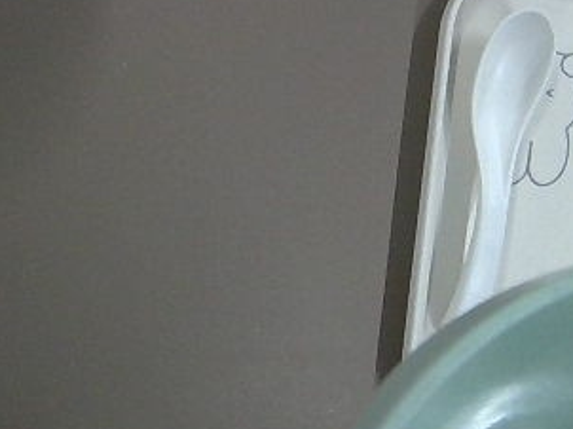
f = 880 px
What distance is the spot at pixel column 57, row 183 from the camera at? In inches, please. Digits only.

12.9

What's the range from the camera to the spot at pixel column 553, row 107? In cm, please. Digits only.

41.0

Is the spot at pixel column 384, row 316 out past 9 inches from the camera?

yes

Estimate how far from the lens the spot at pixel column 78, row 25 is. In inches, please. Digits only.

12.6

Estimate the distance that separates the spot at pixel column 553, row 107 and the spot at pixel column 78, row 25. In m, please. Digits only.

0.220

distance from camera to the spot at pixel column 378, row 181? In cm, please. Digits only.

38.2

